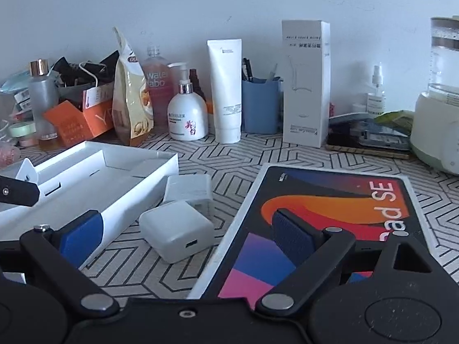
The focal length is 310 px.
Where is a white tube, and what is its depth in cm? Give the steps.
Position in the image: (223, 51)
Edge pixels: (224, 40), (229, 143)
Span in the image = √((229 - 224)² + (143 - 40)²) = 103 px
Real span ≈ 18.0 cm
Distance from the camera = focal length · real span / span in the image = 310 · 18.0 / 103 = 54.2 cm
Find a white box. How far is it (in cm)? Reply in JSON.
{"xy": [305, 40], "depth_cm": 43.9}
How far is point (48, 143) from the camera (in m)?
0.57
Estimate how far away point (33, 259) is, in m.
0.07
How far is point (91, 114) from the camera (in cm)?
55.0
